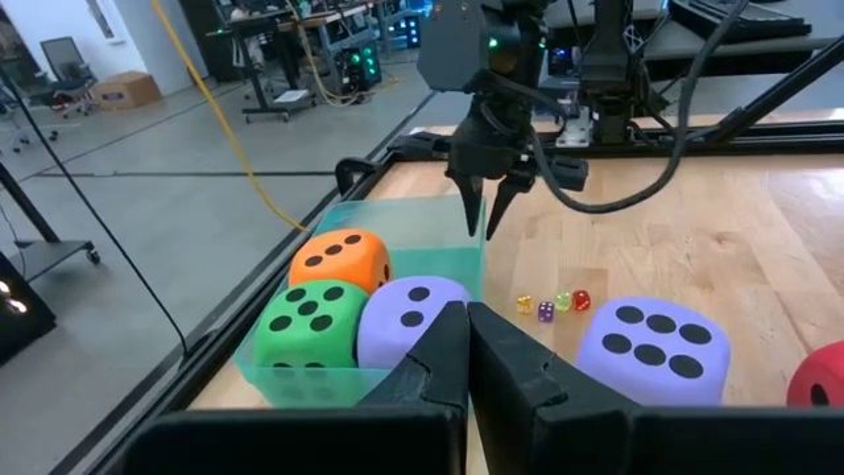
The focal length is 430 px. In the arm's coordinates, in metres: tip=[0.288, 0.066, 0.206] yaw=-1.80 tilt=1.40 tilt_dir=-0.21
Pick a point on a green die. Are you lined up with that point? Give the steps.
Green die: at (306, 331)
Where the gripper would land if lowered straight down: below the image
Error right in the image: about -0.115 m
Error up in the image: about 0.150 m
Image right, in the arm's axes = (cos(yaw), sin(yaw)) = (cos(-1.80), sin(-1.80)) = (-0.227, -0.974)
Image up, in the arm's axes = (-sin(yaw), cos(yaw)) = (0.974, -0.227)
Move = error right * image right + error up * image up = -0.115 * (-0.227, -0.974) + 0.150 * (0.974, -0.227) = (0.172, 0.078) m
Goal = tip + move = (0.288, 0.066) + (0.172, 0.078) = (0.460, 0.144) m
Length of the move = sqrt(0.172^2 + 0.078^2) = 0.189 m
Lined up (within 0.02 m)? 0.189 >= 0.02, so no
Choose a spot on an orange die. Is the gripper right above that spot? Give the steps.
Orange die: at (344, 255)
Where the gripper would land if lowered straight down: below the image
Error right in the image: about -0.100 m
Error up in the image: about 0.241 m
Image right, in the arm's axes = (cos(yaw), sin(yaw)) = (cos(-1.80), sin(-1.80)) = (-0.227, -0.974)
Image up, in the arm's axes = (-sin(yaw), cos(yaw)) = (0.974, -0.227)
Move = error right * image right + error up * image up = -0.100 * (-0.227, -0.974) + 0.241 * (0.974, -0.227) = (0.257, 0.043) m
Goal = tip + move = (0.288, 0.066) + (0.257, 0.043) = (0.545, 0.109) m
Length of the move = sqrt(0.257^2 + 0.043^2) = 0.261 m
Lined up (within 0.02 m)? 0.261 >= 0.02, so no
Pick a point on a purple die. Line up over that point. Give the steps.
Purple die: at (654, 348)
Where the gripper would land if lowered straight down: below the image
Error right in the image: about 0.109 m
Error up in the image: about 0.104 m
Image right, in the arm's axes = (cos(yaw), sin(yaw)) = (cos(-1.80), sin(-1.80)) = (-0.227, -0.974)
Image up, in the arm's axes = (-sin(yaw), cos(yaw)) = (0.974, -0.227)
Move = error right * image right + error up * image up = 0.109 * (-0.227, -0.974) + 0.104 * (0.974, -0.227) = (0.077, -0.130) m
Goal = tip + move = (0.288, 0.066) + (0.077, -0.130) = (0.365, -0.064) m
Length of the move = sqrt(0.077^2 + (-0.130)^2) = 0.151 m
Lined up before moving (within 0.02 m)? 0.151 >= 0.02, so no
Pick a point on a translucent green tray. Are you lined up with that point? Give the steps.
Translucent green tray: at (417, 223)
Where the gripper would land if lowered straight down: below the image
Error right in the image: about -0.046 m
Error up in the image: about 0.392 m
Image right, in the arm's axes = (cos(yaw), sin(yaw)) = (cos(-1.80), sin(-1.80)) = (-0.227, -0.974)
Image up, in the arm's axes = (-sin(yaw), cos(yaw)) = (0.974, -0.227)
Move = error right * image right + error up * image up = -0.046 * (-0.227, -0.974) + 0.392 * (0.974, -0.227) = (0.392, -0.044) m
Goal = tip + move = (0.288, 0.066) + (0.392, -0.044) = (0.680, 0.022) m
Length of the move = sqrt(0.392^2 + (-0.044)^2) = 0.394 m
Lined up (within 0.02 m)? 0.394 >= 0.02, so no
